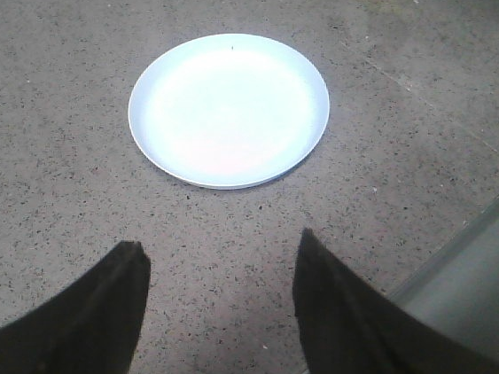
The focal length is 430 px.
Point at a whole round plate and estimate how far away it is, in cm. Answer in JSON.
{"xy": [230, 108], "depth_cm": 41.3}
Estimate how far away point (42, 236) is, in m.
0.35
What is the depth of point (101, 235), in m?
0.35
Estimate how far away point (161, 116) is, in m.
0.41
